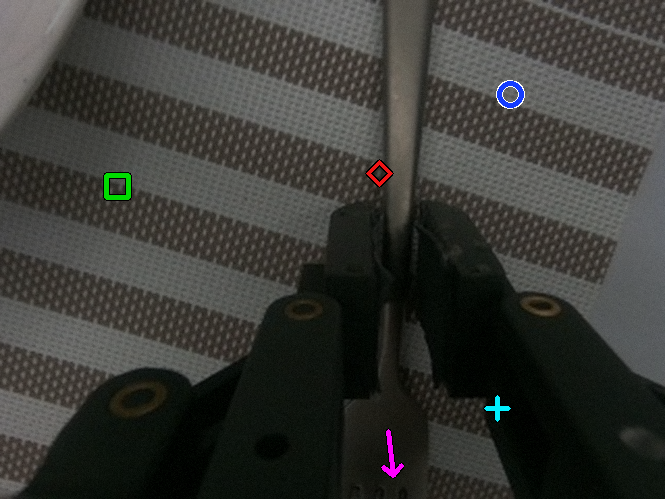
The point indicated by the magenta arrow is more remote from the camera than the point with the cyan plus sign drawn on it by twenty-eight millimetres.
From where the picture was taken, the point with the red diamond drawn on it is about one hundred four millimetres away.
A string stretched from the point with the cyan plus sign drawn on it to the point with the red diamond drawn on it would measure fifty-six millimetres.
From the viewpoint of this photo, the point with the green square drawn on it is one hundred ten millimetres away.
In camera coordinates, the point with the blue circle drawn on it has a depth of one hundred four millimetres.
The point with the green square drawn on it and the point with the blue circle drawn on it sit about ninety-five millimetres from each other.
